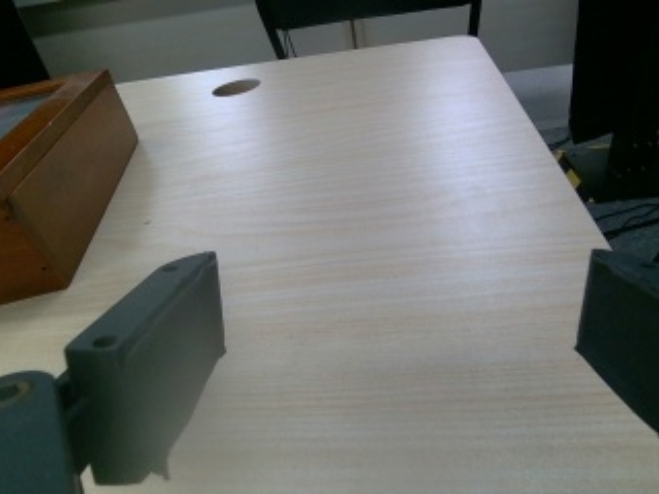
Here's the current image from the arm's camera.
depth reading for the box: 22 centimetres
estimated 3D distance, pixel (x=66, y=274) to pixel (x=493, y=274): 21 centimetres
